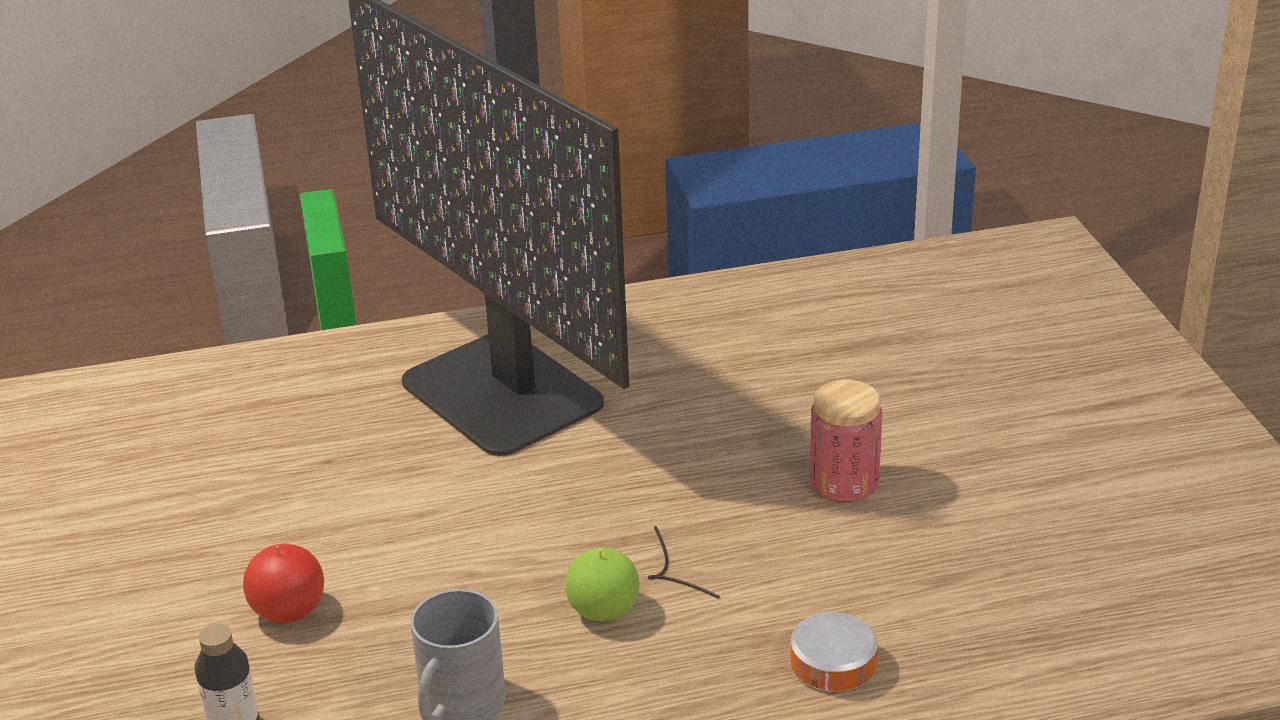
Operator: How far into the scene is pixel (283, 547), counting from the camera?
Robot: About 1.90 m.
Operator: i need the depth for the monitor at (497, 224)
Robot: About 2.09 m.
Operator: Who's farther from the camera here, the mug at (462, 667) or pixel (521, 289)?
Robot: Pixel (521, 289).
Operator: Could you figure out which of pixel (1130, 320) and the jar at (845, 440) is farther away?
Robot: Pixel (1130, 320).
